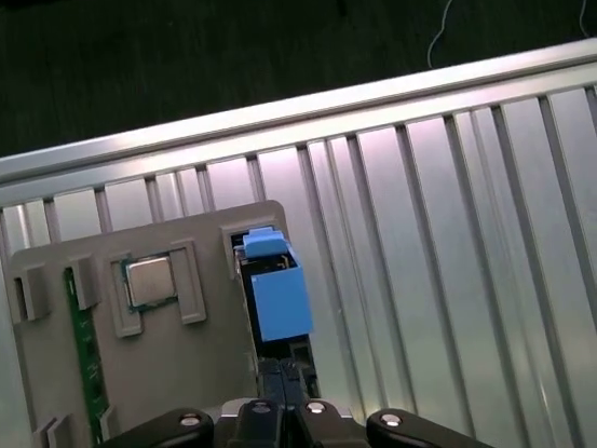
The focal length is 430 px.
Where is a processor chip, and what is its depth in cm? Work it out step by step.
Pixel: (151, 280)
Endpoints: (144, 259), (153, 307)
Apparent size = sqrt((153 - 144)^2 + (307 - 259)^2) = 49 px
Real size ≈ 3.5 cm
Depth = focal length * real size / apparent size = 430 * 3.5 / 49 = 30.7 cm
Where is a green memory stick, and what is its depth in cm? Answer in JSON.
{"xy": [84, 363], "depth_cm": 28.9}
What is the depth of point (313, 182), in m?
0.33
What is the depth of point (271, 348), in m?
0.17
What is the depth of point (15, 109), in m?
1.14
